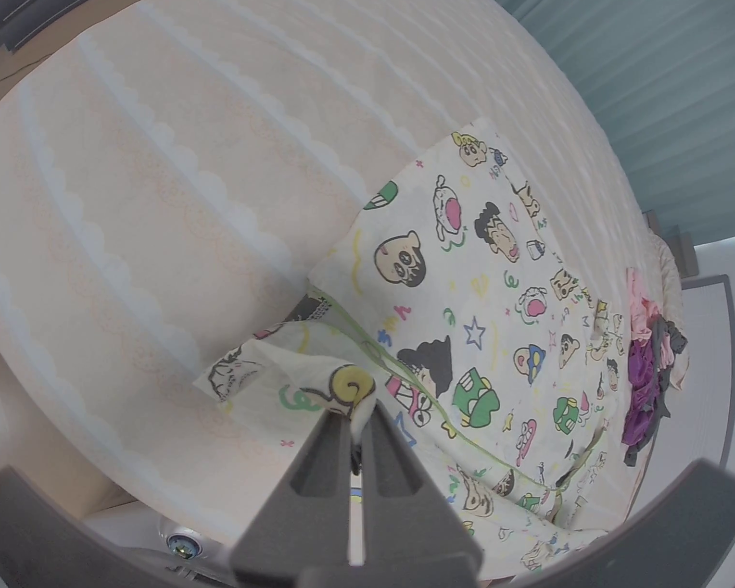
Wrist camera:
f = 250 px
(1) i need the depth for the spot at pixel <171, 321>
Solution: 115 mm
(2) i need the depth for the spot at pixel <519, 280>
Solution: 232 mm
(3) i need the depth for the spot at pixel <539, 280>
Solution: 248 mm
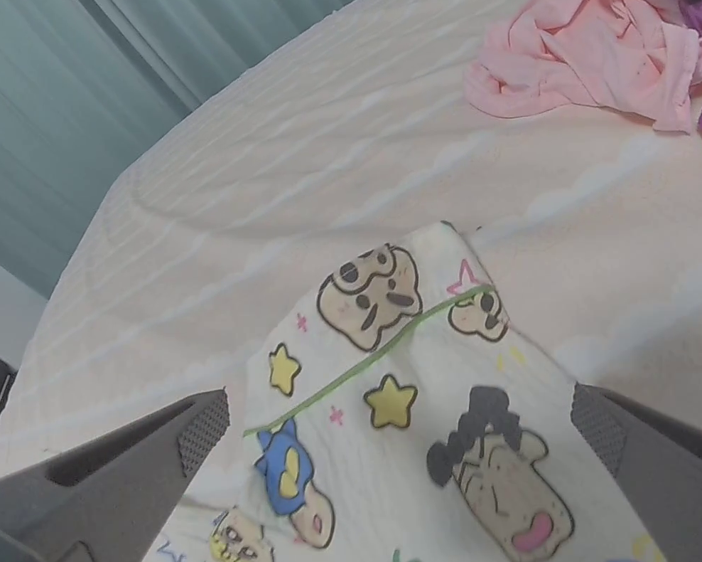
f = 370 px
(4) i need the depth for the spot at pixel <219, 495>
Solution: 189 mm
(5) i need the depth for the spot at pixel <435, 283>
Solution: 171 mm
(6) i need the depth for the spot at pixel <185, 223>
Solution: 435 mm
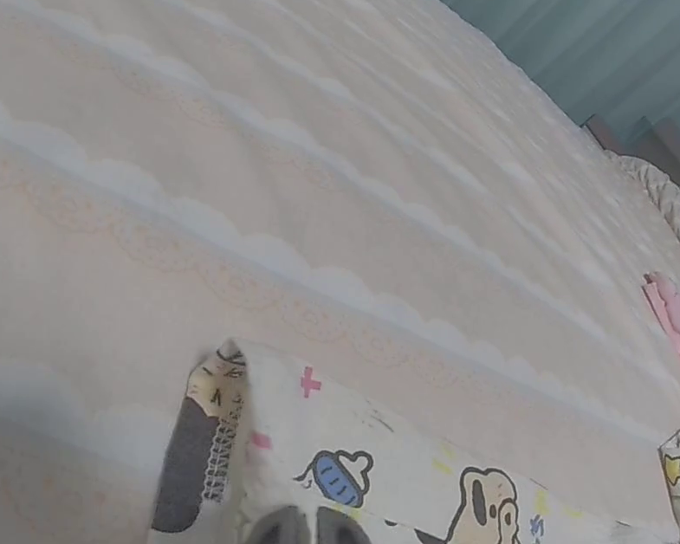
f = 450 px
(7) i need the depth for the spot at pixel <427, 368>
Solution: 176 mm
(8) i need the depth for the spot at pixel <533, 529>
Solution: 154 mm
(9) i need the depth for the spot at pixel <125, 259>
Solution: 121 mm
